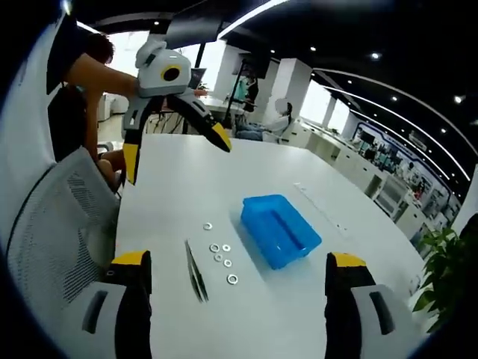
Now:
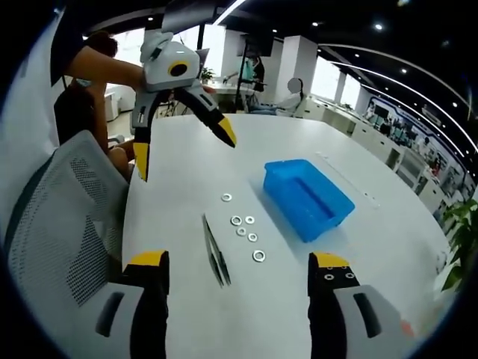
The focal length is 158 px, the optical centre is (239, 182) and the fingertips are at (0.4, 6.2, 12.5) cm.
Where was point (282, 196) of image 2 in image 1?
[257, 228]
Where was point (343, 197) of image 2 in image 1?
[312, 232]
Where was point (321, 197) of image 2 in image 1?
[292, 230]
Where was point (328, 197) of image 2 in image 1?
[298, 231]
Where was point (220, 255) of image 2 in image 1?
[199, 277]
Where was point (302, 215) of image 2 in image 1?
[272, 246]
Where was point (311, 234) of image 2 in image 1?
[280, 263]
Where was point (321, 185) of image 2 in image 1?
[293, 219]
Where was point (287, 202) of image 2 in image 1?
[260, 234]
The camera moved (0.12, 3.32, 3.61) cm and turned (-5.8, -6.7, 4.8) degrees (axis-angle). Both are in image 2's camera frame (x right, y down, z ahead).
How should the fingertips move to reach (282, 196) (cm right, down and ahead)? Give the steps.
In image 1: (257, 228)
Lens distortion: too large to triangulate
Depth by eye ≈ 27.5 cm
Right of the camera ≈ 7.7 cm
Down from the camera ≈ 2.4 cm
From the fingertips = (right, down, depth) - fingertips = (7.7, 2.4, 27.5) - (0.4, 6.2, 12.5) = (7.3, -3.8, 15.0) cm
Would the fingertips close on that exact spot? no
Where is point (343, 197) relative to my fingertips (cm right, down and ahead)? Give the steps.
In image 1: (312, 232)
Lens distortion: too large to triangulate
Depth by eye ≈ 26.3 cm
Right of the camera ≈ 20.6 cm
Down from the camera ≈ 3.0 cm
From the fingertips = (right, down, depth) - fingertips = (20.6, 3.0, 26.3) - (0.4, 6.2, 12.5) = (20.2, -3.2, 13.8) cm
Would the fingertips close on that exact spot? no
